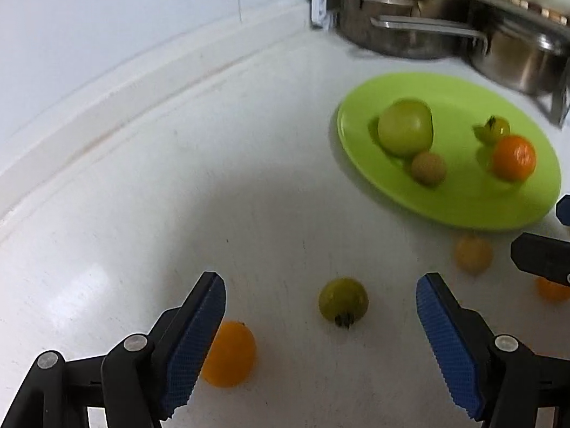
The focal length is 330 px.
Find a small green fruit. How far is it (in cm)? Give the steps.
Pixel: (344, 303)
Endpoints: (332, 322), (355, 279)
Apparent size = √((355 - 332)² + (322 - 279)²) = 49 px
True size ≈ 2.8 cm
Distance from the camera = focal length · true size / apparent size = 330 · 2.8 / 49 = 18.9 cm
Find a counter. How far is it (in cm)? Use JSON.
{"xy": [109, 203], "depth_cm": 24.5}
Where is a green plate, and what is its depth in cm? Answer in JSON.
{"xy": [448, 203], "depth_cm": 23.5}
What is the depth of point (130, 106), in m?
0.314
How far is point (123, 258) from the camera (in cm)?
21.1
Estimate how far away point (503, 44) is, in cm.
35.6
